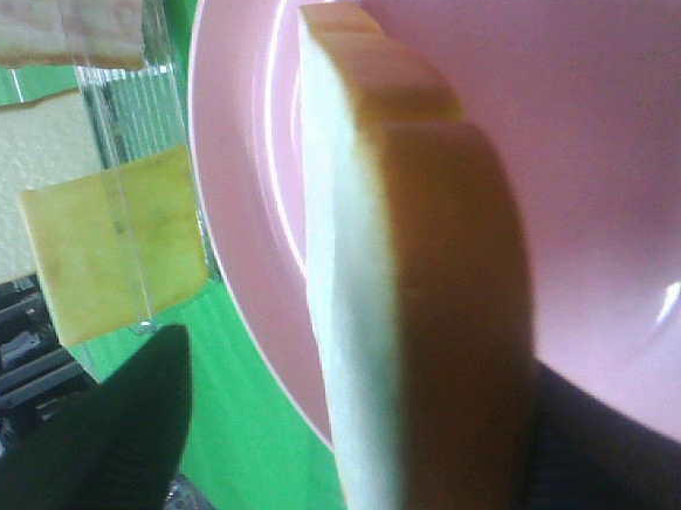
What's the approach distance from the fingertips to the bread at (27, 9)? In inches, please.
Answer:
around 5.4 inches
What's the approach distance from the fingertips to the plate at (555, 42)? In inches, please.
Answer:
around 1.4 inches
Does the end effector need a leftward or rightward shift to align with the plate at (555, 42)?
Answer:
right
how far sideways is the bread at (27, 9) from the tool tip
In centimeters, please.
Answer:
left by 10.3 centimeters
